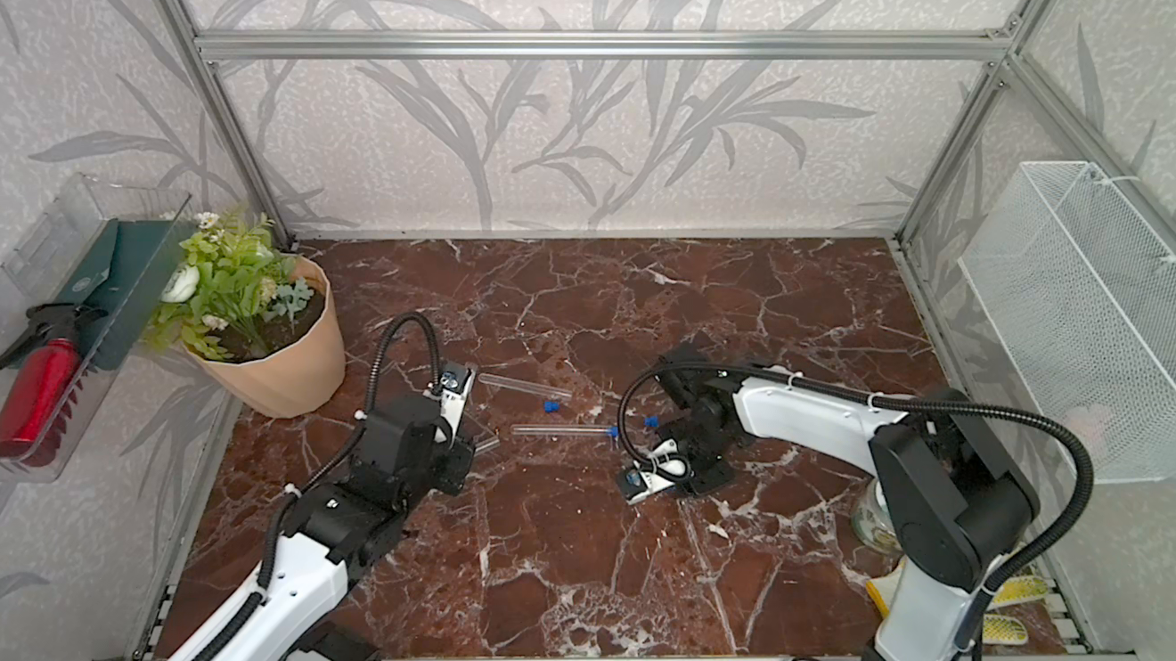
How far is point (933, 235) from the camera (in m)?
1.21
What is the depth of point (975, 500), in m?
0.50
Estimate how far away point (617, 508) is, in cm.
89.9
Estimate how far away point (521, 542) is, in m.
0.87
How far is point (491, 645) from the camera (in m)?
0.79
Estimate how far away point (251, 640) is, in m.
0.47
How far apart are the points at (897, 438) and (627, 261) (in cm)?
72.9
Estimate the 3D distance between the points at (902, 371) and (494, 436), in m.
0.66
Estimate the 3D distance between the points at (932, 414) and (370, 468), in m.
0.49
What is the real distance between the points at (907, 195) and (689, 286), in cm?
44.5
